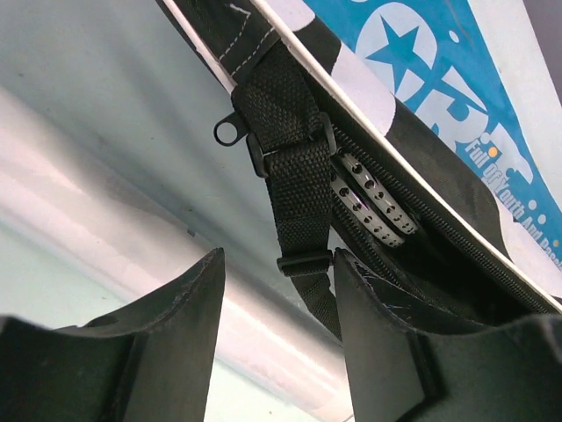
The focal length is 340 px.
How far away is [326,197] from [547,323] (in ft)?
0.327

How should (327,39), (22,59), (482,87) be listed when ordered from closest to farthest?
(327,39)
(22,59)
(482,87)

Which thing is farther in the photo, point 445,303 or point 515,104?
point 515,104

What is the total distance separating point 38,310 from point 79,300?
2.5 cm

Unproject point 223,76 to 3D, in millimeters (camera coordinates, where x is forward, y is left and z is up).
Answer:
(119, 21, 48)

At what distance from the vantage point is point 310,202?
0.134 m

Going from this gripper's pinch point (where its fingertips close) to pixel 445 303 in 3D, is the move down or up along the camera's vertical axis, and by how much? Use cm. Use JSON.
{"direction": "down", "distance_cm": 3.0}

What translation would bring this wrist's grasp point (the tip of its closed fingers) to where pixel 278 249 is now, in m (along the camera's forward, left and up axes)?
(0.165, 0.003, -0.015)

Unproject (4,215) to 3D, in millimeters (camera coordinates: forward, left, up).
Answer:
(199, 164, -1)

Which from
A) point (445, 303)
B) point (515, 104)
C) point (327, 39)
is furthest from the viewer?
point (515, 104)

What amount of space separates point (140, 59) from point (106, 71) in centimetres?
2.8

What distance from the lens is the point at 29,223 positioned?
0.200 meters

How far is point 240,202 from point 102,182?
0.116 metres

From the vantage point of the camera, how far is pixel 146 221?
0.218 meters

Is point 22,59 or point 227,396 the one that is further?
point 227,396

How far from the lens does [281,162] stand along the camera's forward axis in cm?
12.4

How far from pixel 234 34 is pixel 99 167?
0.145 meters

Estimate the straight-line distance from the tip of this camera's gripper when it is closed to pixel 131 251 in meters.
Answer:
0.115

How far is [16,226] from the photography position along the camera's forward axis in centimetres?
20.3

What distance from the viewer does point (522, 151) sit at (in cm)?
42.1

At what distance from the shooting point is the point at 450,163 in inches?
5.77

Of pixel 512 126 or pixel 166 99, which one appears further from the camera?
pixel 512 126

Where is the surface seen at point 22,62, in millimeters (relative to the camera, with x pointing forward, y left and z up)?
(239, 184, 106)

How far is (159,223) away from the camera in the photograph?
22.3cm

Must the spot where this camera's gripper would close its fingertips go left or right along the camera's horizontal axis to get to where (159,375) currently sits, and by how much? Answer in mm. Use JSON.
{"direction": "left", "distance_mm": 24}

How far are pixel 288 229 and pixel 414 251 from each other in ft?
0.245

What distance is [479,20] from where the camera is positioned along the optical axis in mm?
442
